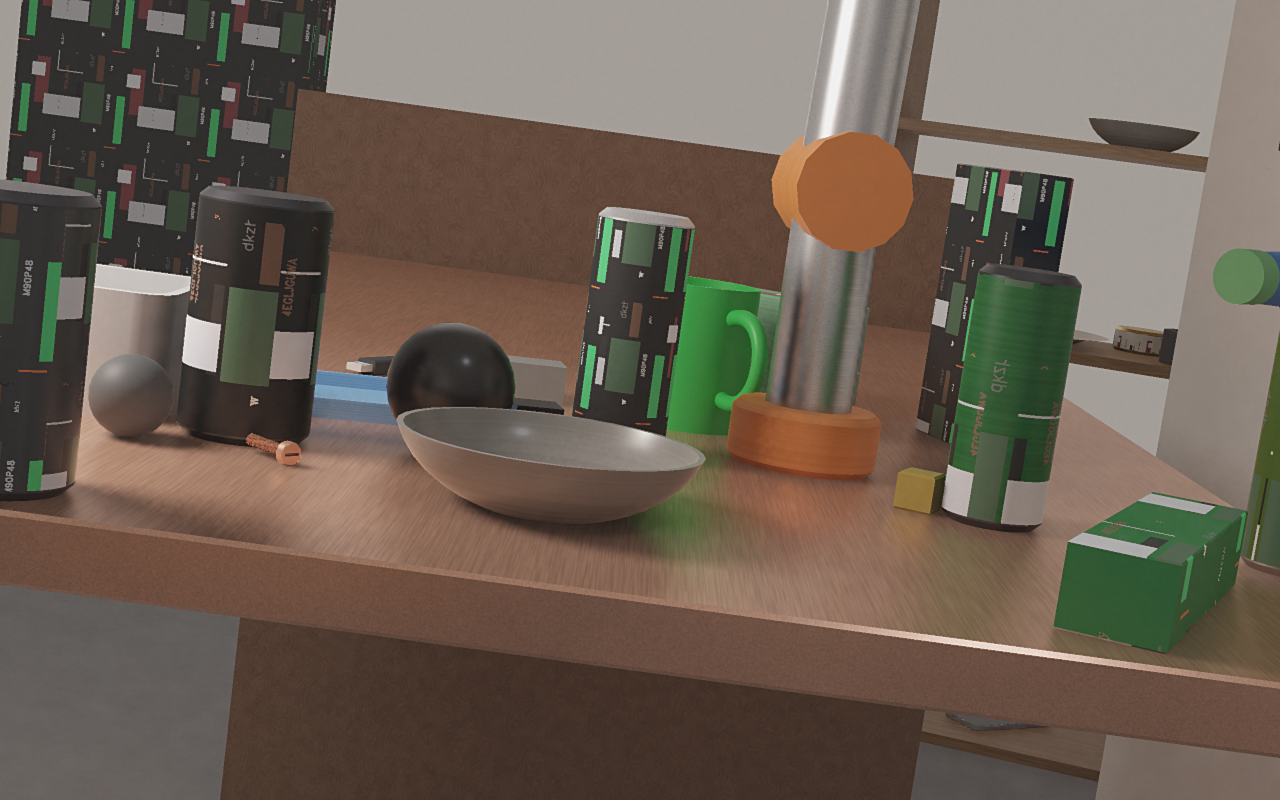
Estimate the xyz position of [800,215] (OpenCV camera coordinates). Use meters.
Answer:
(0.088, -0.101, 1.046)

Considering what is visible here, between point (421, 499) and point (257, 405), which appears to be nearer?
point (421, 499)

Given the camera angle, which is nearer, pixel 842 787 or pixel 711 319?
pixel 711 319

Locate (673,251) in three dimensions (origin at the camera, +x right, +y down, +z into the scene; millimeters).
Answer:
(18, -80, 1022)

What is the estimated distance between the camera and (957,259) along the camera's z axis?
4.212 ft

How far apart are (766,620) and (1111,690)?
137mm

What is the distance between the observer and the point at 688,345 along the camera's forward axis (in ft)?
3.799

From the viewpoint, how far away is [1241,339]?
1.920 metres

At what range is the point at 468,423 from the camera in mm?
927

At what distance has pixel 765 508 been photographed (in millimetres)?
955

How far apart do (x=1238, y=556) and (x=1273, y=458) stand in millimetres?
73

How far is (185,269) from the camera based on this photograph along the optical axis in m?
3.452

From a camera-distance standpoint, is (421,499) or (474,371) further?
(474,371)

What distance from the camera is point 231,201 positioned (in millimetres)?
911

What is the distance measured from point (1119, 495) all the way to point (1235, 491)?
780 millimetres

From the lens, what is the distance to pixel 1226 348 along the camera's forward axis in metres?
1.964

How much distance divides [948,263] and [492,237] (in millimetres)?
911
